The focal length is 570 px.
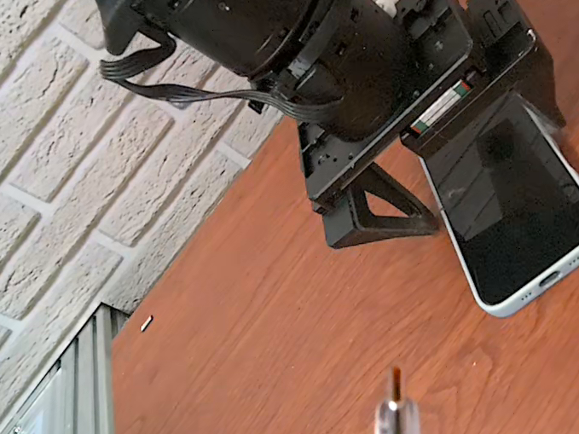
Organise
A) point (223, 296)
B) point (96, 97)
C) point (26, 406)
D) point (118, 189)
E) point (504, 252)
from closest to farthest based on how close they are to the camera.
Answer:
1. point (504, 252)
2. point (223, 296)
3. point (96, 97)
4. point (118, 189)
5. point (26, 406)

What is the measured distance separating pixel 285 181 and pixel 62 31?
0.238 metres

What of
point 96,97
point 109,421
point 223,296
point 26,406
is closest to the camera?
point 223,296

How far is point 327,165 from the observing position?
27.6cm

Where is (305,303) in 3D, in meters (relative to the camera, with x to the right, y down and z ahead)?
(0.014, 0.054, 0.407)

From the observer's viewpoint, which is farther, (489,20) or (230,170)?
(230,170)

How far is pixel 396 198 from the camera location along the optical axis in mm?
332

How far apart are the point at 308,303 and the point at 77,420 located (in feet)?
0.962

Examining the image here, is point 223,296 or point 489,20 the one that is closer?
point 489,20

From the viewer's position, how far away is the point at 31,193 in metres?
0.619

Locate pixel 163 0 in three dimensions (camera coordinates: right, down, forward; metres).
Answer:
(-0.041, -0.069, 0.204)

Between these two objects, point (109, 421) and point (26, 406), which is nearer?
point (109, 421)

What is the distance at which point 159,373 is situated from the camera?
0.521 metres

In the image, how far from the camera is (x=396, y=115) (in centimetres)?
24.7

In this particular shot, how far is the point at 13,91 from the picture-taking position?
576 mm

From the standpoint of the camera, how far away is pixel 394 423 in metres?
0.082

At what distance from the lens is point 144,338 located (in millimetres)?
580

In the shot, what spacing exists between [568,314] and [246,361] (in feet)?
0.806

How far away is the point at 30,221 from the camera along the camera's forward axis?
631mm

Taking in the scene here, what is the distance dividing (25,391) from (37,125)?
0.287 meters

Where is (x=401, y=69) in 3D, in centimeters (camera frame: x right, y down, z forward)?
(4.9, -6.0, 24.2)

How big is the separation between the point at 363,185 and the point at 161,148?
1.174 ft

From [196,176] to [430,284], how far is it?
38.0 centimetres
